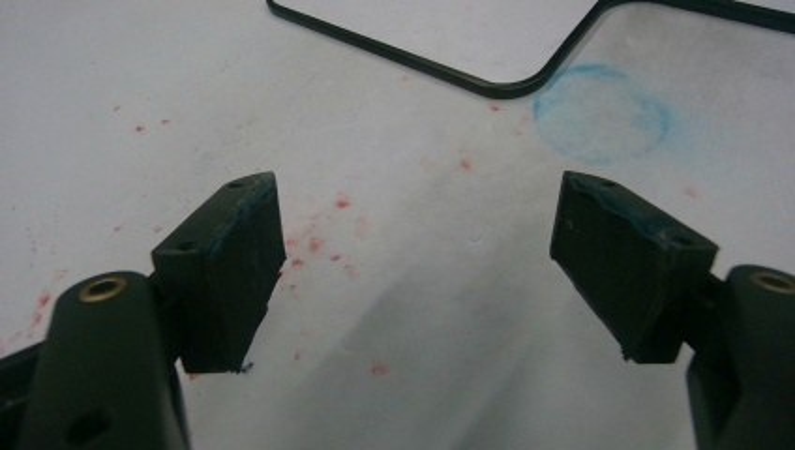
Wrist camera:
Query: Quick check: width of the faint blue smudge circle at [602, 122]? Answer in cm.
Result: ~4.4cm
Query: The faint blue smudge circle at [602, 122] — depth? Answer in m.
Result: ~0.145m
